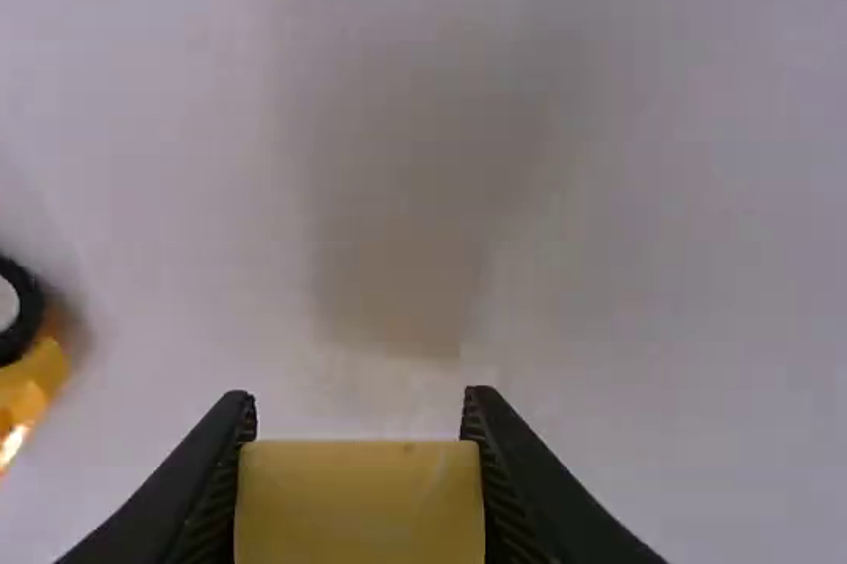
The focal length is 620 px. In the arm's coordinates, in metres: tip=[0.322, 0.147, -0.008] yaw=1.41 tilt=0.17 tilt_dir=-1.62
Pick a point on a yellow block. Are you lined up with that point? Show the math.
Yellow block: pixel (360, 503)
Where the gripper would land: (366, 423)
Offset right in the image ~ 0.002 m
Offset up in the image ~ 0.005 m, after correcting for the viewing angle (in raw pixels, the point is below the landing spot)
Image right, in the arm's axes = (cos(yaw), sin(yaw)) = (cos(1.41), sin(1.41)) = (0.160, 0.987)
Image up, in the arm's axes = (-sin(yaw), cos(yaw)) = (-0.987, 0.160)
Move = offset right * image right + offset up * image up = 0.002 * (0.160, 0.987) + 0.005 * (-0.987, 0.160) = (-0.005, 0.003) m
Target = tip + move = (0.322, 0.147) + (-0.005, 0.003) = (0.317, 0.150) m
Distance to move = sqrt((-0.005)**2 + 0.003**2) = 0.006 m
Lined up (within 0.02 m)? 0.006 < 0.02, so yes
